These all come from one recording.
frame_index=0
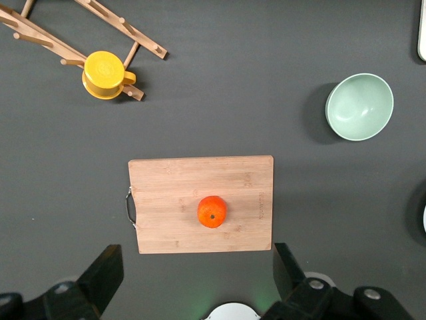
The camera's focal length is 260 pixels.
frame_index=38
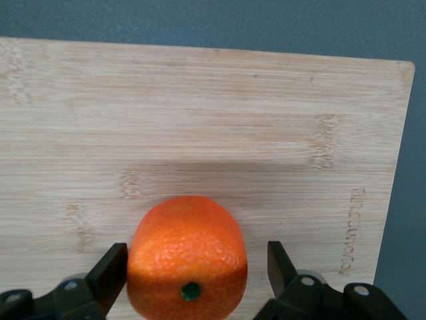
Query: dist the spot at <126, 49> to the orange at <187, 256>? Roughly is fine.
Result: 12cm
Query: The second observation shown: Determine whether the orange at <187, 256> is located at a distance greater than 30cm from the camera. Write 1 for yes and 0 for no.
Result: 0
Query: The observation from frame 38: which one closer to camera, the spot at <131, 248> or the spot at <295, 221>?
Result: the spot at <131, 248>
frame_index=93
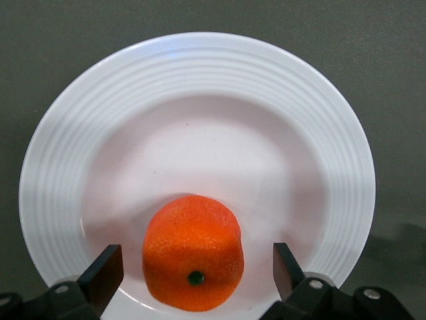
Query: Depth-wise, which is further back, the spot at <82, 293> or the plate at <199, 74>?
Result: the plate at <199, 74>
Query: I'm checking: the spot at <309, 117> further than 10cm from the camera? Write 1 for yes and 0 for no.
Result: 1
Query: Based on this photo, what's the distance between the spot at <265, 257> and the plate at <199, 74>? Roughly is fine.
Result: 14cm
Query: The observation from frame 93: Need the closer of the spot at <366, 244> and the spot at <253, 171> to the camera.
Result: the spot at <253, 171>
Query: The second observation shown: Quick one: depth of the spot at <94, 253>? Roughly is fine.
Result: 17cm
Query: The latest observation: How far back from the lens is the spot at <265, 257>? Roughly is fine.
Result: 19cm
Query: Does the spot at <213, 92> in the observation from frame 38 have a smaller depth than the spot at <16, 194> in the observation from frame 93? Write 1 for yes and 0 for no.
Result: 1
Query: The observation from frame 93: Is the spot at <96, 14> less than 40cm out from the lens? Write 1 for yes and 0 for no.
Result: 1
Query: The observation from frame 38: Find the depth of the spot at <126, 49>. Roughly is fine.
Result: 15cm
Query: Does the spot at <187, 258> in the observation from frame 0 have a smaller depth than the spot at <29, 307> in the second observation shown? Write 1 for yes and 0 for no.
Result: 0
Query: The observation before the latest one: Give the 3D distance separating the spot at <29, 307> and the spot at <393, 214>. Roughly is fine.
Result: 23cm
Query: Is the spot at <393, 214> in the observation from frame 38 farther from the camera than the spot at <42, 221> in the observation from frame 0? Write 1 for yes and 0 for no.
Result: 0
